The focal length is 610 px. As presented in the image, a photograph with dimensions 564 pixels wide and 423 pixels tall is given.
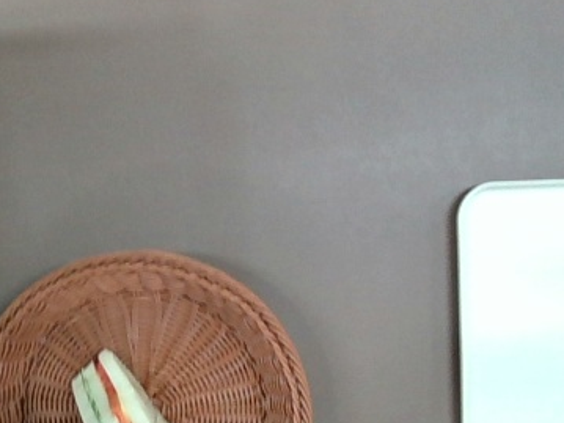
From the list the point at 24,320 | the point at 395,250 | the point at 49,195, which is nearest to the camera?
the point at 24,320

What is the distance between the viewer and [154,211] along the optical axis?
0.554 metres

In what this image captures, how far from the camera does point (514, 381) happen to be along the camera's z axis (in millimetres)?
592

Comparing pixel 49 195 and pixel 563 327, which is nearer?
pixel 49 195

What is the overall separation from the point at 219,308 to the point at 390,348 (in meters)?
0.170

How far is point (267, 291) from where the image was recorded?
56.6 centimetres

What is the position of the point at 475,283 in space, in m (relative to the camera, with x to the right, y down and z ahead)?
(0.181, 0.069, 0.588)

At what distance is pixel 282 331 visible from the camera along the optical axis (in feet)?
1.673

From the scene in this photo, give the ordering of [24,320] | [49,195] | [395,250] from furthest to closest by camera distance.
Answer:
[395,250]
[49,195]
[24,320]

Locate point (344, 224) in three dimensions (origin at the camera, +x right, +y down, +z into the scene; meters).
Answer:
(0.057, 0.012, 0.575)

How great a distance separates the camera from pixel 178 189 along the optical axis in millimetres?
556

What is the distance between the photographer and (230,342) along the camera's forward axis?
547 millimetres

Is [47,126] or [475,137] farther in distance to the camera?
[475,137]

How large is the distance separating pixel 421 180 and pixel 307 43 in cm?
16.6

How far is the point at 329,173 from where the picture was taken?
0.574m

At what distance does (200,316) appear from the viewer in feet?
1.782

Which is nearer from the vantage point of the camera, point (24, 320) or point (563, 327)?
point (24, 320)

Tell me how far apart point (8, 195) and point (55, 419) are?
207 mm

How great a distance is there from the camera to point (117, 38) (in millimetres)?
551

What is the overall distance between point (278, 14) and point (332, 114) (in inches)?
4.06

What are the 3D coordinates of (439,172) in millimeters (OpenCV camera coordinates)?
(146, -36, 586)

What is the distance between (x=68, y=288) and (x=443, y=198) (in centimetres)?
35.0

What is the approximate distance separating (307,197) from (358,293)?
0.102 m
